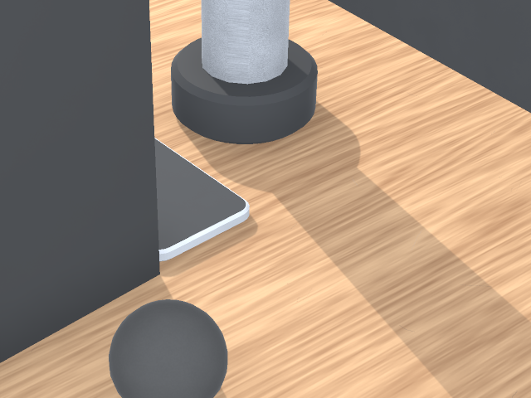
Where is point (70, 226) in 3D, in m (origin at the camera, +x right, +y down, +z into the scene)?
(-0.095, 0.014, 0.566)

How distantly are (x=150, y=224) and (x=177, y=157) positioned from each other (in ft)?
0.36

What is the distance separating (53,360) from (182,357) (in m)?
0.09

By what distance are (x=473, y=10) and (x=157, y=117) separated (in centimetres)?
28.8

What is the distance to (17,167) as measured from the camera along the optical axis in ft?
1.72

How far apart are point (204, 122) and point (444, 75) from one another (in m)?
0.19

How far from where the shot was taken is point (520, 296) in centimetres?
62.4

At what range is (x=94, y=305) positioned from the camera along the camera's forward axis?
605 millimetres

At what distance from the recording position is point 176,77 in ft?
2.43

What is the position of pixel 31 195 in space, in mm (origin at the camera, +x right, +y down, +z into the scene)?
(-108, -2, 538)

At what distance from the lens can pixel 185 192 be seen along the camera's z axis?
68.0 centimetres

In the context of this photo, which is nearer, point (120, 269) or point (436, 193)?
point (120, 269)

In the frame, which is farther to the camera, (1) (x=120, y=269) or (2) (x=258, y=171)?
(2) (x=258, y=171)

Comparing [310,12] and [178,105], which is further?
[310,12]

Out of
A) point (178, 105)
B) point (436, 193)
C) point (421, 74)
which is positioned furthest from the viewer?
point (421, 74)

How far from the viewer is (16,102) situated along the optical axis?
507 mm

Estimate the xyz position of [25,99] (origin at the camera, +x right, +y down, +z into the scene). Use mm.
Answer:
(-105, -43, 510)

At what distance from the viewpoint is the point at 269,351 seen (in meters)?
0.58

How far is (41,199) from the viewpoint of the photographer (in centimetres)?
54.4

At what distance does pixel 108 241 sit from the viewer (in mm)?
590

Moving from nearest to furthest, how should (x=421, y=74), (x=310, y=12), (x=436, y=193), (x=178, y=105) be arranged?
(x=436, y=193) < (x=178, y=105) < (x=421, y=74) < (x=310, y=12)

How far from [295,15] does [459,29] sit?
0.449 feet

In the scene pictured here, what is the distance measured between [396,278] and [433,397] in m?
0.09
